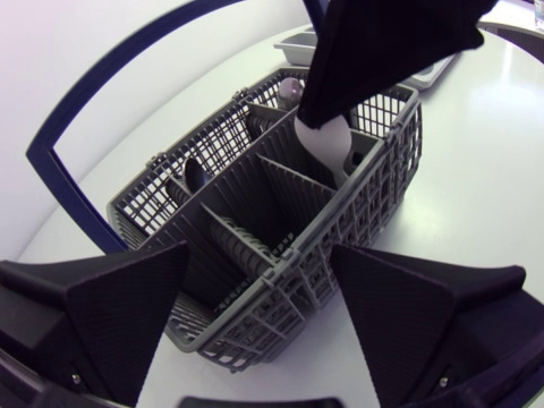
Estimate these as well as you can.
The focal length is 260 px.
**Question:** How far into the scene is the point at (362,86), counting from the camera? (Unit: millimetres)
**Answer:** Somewhere near 79 millimetres.

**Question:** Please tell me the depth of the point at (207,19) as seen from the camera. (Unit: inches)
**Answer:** Approximately 24.0 inches.

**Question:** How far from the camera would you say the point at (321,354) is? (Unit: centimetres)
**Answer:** Estimated at 17.8 centimetres.

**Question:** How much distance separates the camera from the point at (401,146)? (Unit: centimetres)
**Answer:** 15.1 centimetres.

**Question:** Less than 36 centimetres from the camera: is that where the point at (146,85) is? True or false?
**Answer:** false

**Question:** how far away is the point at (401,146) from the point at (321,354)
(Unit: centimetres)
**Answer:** My estimate is 16.5 centimetres.

